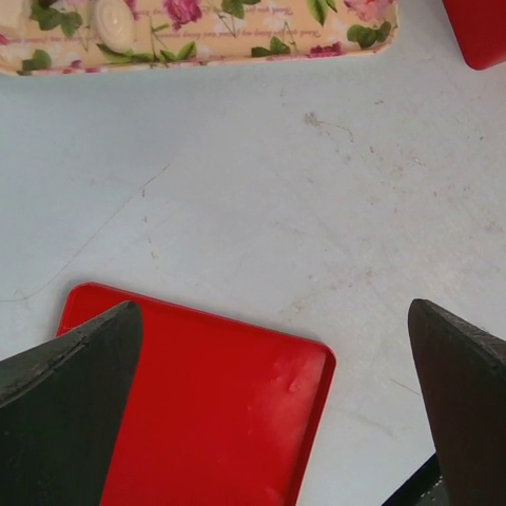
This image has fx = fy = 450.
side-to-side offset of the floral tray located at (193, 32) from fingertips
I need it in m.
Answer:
Left 0.061 m.
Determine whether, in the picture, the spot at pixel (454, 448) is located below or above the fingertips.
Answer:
Below.
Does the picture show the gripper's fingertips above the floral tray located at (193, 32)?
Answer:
No.
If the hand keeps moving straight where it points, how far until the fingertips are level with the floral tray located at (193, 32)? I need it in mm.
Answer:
254 mm.
